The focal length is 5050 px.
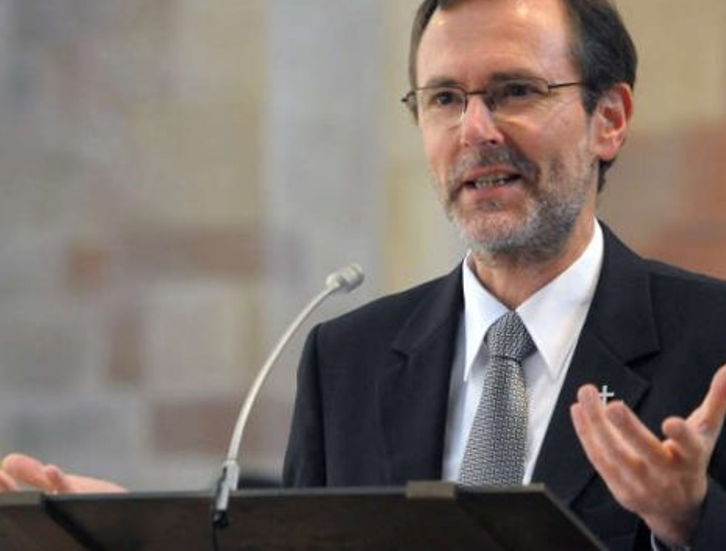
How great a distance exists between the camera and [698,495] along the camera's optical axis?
22.8 feet

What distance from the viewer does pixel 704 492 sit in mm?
6977

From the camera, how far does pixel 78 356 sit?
69.4 feet

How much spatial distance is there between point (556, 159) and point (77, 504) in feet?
5.90

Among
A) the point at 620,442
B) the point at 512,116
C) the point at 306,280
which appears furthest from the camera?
the point at 306,280

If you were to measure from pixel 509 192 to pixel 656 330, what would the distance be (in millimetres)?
342

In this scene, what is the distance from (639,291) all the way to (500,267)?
29 centimetres

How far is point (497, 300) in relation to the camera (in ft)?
28.0

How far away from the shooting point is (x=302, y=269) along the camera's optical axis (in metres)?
20.5

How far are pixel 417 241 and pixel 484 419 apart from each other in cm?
1312

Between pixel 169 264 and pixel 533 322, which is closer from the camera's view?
pixel 533 322

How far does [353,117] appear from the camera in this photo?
20.7 metres

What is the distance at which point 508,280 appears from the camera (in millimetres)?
8542

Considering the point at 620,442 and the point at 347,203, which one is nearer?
the point at 620,442

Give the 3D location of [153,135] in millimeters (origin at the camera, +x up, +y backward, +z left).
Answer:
(581, -20837, 864)

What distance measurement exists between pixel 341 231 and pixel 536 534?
1424cm

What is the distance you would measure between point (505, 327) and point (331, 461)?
380 mm

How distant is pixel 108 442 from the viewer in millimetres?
20944

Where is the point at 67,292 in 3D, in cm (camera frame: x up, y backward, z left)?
(-7, -2136, 125)

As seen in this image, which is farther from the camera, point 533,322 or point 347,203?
point 347,203

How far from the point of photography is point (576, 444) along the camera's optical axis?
7906 millimetres

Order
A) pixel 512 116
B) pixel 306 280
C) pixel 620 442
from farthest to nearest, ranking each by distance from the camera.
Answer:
pixel 306 280
pixel 512 116
pixel 620 442

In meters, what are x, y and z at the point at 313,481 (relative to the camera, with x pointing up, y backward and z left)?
(-0.35, -8.55, 0.08)
